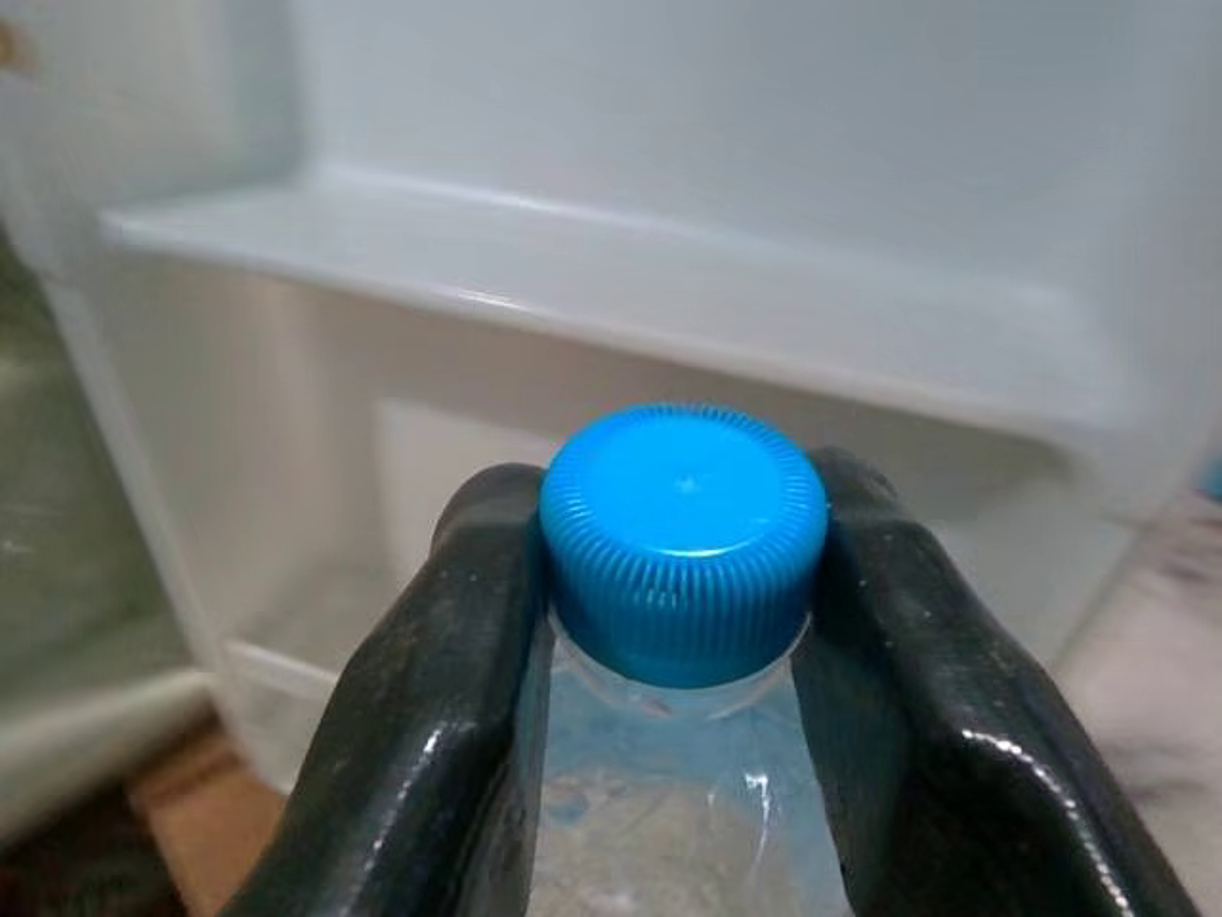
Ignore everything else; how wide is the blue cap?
About 2.8 cm across.

